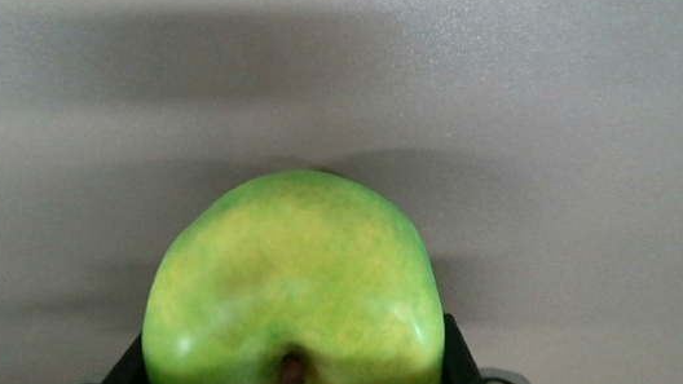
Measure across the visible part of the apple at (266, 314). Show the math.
Actual size: about 7.3 cm
Opposite edges: (145, 314), (441, 314)
Apparent size = 441 - 145 = 296 px
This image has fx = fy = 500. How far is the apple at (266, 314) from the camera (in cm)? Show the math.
Depth = focal length * actual size / apparent size = 500 * 7.3 / 296 = 12.3 cm
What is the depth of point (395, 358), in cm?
11.4
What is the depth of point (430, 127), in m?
0.169
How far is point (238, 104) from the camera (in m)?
0.166
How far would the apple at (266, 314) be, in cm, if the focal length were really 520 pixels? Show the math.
Depth = focal length * actual size / apparent size = 520 * 7.3 / 296 = 12.8 cm
